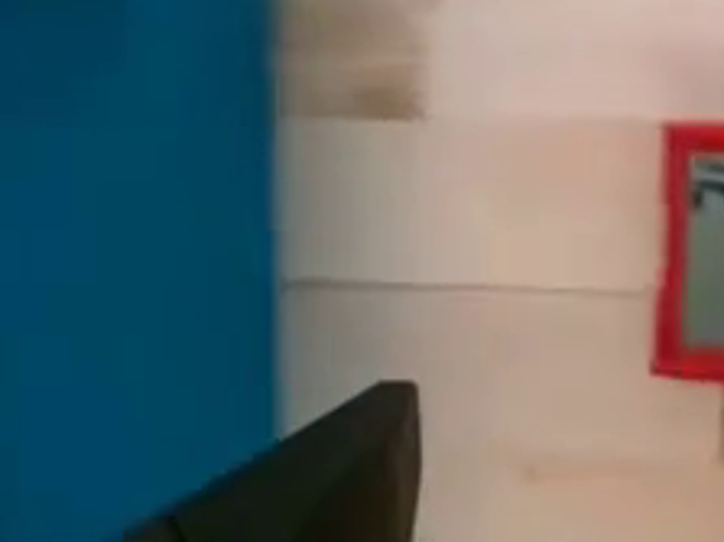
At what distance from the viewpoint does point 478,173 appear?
0.904 feet

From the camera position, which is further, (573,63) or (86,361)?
(86,361)

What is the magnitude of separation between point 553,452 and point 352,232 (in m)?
0.080

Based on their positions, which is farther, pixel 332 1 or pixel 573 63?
pixel 332 1

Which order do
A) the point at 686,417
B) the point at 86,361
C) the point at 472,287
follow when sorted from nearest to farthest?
the point at 686,417 → the point at 472,287 → the point at 86,361

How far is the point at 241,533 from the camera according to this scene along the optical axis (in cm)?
7.5

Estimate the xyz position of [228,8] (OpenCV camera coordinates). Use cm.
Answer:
(-3.1, -6.5, 27.4)

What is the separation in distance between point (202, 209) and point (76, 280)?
3.33 inches

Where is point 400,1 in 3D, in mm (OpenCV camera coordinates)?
(11, -70, 280)

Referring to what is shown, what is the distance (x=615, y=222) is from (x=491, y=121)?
0.136 feet

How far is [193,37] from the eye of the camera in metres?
0.259

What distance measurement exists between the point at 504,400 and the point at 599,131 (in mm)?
75

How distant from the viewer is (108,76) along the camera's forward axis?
0.320 metres

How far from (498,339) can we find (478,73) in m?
0.070

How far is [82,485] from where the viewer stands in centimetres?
34.1

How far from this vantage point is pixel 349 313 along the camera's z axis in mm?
297

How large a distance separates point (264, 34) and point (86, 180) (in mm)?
73

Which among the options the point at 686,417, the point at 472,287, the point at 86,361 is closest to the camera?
the point at 686,417

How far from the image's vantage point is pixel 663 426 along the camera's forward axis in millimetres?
262

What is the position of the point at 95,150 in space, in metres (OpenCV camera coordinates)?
(-0.074, -0.035, 0.325)

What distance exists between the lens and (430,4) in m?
0.276

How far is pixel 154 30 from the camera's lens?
0.793 ft

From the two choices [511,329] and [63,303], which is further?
[63,303]
